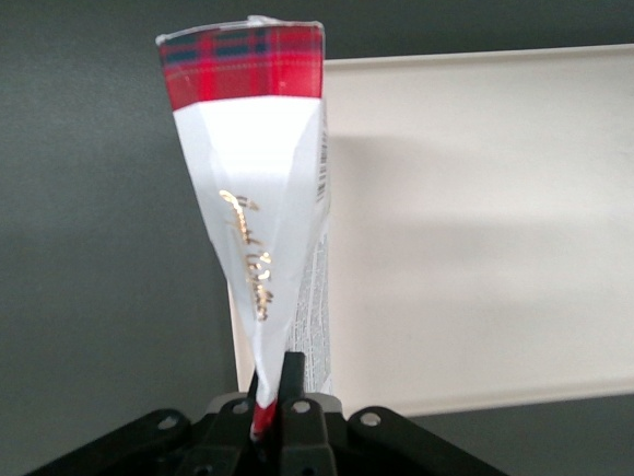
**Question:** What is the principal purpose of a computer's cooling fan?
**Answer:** A cooling fan moves air through a computer in order to carry heat away from its components.

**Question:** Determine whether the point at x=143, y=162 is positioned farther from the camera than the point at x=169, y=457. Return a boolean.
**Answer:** True

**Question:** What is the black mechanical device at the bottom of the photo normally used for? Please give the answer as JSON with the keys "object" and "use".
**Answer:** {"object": "black mechanical device", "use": "grasping and holding objects"}

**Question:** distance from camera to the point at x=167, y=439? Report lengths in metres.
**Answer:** 0.10

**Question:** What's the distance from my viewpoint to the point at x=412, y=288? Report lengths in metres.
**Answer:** 0.32

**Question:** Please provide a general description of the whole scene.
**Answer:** A black gripper at the bottom of the view is holding a white package with red tartan at its top and gold lettering on its face. Behind it, a large cream-coloured tray or box rests on a dark grey surface.

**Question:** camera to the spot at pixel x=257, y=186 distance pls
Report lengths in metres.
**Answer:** 0.12

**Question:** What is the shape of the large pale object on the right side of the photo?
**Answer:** The large pale object appears to be rectangular.

